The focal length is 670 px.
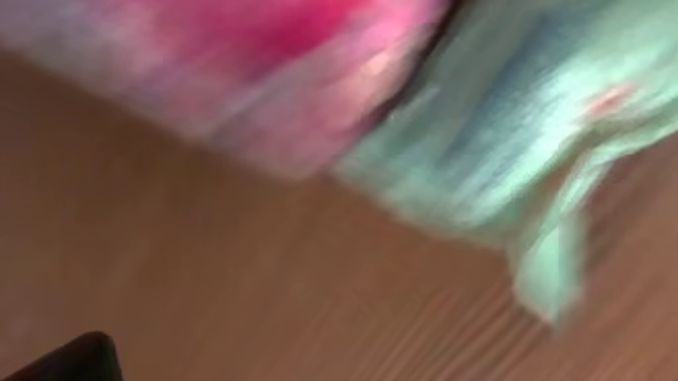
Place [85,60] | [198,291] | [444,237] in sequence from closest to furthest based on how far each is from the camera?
[85,60], [444,237], [198,291]

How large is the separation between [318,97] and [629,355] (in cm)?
13.7

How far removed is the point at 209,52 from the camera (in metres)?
0.16

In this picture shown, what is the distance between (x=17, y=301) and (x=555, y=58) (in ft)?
0.68

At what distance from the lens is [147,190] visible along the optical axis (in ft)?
0.75

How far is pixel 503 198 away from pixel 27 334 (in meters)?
0.18

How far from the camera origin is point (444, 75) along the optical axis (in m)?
0.16

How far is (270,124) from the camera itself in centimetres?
16.5

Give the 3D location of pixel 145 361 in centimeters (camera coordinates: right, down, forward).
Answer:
(-6.8, 6.0, 25.5)

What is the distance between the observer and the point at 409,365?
0.23m

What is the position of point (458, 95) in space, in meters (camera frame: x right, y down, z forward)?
(0.029, -0.023, 0.159)

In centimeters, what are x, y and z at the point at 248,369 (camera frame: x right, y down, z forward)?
(-3.1, 6.2, 24.7)

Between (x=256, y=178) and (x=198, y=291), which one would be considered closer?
(x=256, y=178)

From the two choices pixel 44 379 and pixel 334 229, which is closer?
pixel 44 379

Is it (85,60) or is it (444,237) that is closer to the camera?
(85,60)

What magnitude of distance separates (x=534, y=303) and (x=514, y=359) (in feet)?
0.07

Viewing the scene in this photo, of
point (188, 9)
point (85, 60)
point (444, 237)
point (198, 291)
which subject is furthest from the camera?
point (198, 291)

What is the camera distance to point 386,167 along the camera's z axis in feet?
0.57

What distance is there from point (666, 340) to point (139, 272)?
0.18 metres

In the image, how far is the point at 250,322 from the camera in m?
0.24

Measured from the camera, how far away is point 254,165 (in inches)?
8.56

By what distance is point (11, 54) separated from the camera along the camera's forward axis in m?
0.22

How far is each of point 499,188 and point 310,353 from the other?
103mm
